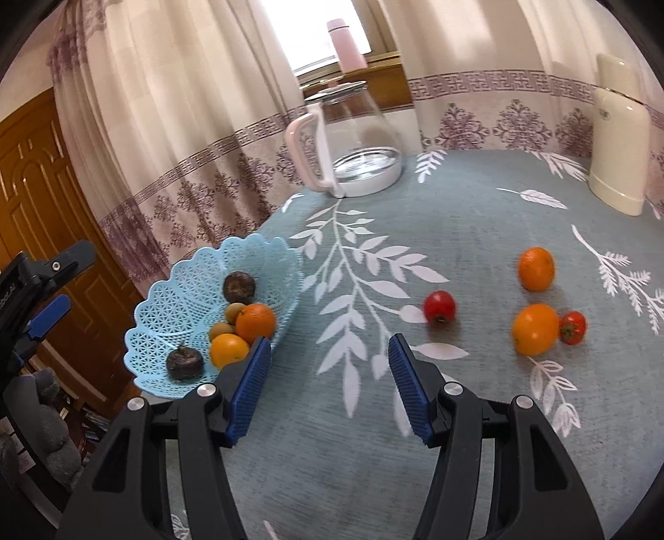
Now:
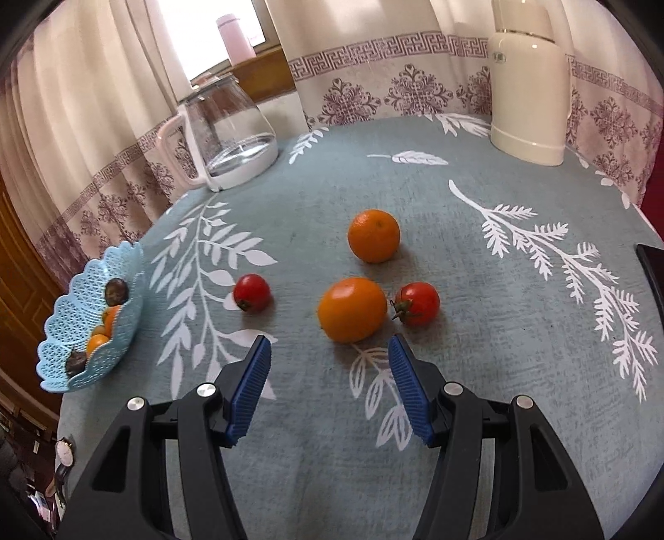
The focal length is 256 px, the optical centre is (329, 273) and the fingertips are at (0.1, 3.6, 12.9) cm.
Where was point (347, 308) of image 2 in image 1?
[540, 329]
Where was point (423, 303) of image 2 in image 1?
[578, 328]
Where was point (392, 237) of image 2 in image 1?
[551, 273]
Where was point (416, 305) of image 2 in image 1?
[576, 328]
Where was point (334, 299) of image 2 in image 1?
[529, 320]
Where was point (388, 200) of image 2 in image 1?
[531, 236]
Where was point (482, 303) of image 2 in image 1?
[605, 330]
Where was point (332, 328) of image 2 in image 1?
[529, 344]
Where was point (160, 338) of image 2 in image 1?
[316, 345]
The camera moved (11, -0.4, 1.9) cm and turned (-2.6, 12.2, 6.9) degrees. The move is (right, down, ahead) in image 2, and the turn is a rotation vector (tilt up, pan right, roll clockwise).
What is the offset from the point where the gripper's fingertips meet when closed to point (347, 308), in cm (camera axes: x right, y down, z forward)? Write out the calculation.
In image 1: (540, 329)
Lens distortion: too large to triangulate
Estimated depth ≈ 14.1 cm
Right of the camera = (x - centre x) · depth / focal length = (347 - 329) · 14.1 / 256 = 1.0 cm
Down from the camera = (y - centre y) · depth / focal length = (308 - 273) · 14.1 / 256 = 1.9 cm
Offset = (right, down, depth) - fingertips = (1.0, 1.9, 14.1) - (0.1, 3.6, 12.9) = (0.9, -1.7, 1.2) cm
Between the fingers? no
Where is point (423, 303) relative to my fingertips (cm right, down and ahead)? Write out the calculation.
In image 1: (578, 328)
Lens distortion: too large to triangulate
Estimated depth ≈ 13.8 cm
Right of the camera ≈ 5.4 cm
Down from the camera ≈ 1.7 cm
Offset = (right, down, depth) - fingertips = (5.4, 1.7, 13.8) - (0.1, 3.6, 12.9) = (5.3, -1.9, 0.9) cm
Between the fingers? no
